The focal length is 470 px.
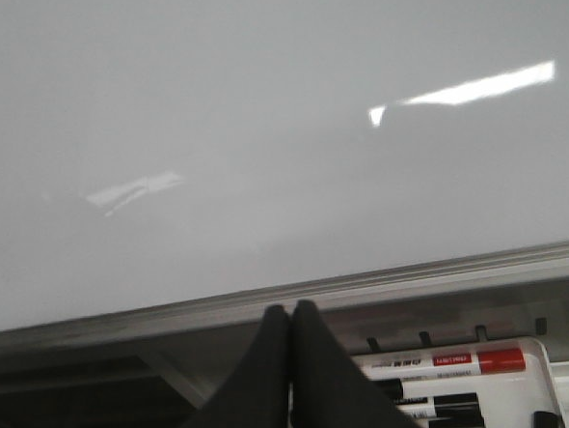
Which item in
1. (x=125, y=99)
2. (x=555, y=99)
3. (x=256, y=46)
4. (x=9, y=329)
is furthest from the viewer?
(x=9, y=329)

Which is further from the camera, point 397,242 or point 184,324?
point 184,324

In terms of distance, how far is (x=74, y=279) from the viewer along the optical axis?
0.321m

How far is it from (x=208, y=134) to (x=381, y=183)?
0.103m

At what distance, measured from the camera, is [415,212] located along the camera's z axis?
25.4 cm

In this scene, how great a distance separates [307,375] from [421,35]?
203mm

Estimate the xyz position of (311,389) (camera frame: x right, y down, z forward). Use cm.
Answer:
(0.4, 2.9, 7.8)

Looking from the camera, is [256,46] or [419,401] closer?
[256,46]

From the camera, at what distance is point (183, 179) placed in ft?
0.933

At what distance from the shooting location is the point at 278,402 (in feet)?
0.242

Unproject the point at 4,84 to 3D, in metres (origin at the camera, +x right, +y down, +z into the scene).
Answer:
(-0.178, -0.082, 0.305)

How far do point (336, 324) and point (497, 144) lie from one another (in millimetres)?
198

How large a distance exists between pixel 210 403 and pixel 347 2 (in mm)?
219

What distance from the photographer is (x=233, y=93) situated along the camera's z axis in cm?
26.5

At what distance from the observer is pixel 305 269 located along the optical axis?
27.6cm

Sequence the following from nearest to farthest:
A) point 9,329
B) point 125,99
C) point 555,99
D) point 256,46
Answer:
1. point 555,99
2. point 256,46
3. point 125,99
4. point 9,329

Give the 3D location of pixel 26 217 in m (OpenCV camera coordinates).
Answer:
(-0.172, 0.003, 0.321)

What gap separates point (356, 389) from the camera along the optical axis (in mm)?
77

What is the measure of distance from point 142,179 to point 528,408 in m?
0.300

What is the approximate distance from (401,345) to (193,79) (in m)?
0.261

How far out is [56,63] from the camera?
29.2cm

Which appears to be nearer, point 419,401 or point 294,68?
point 294,68

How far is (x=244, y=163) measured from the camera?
0.272 metres
